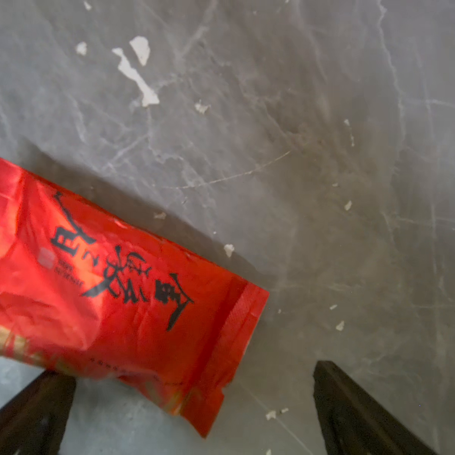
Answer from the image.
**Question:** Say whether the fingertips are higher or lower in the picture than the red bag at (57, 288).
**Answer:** Lower.

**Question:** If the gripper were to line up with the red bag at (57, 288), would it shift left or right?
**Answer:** Left.

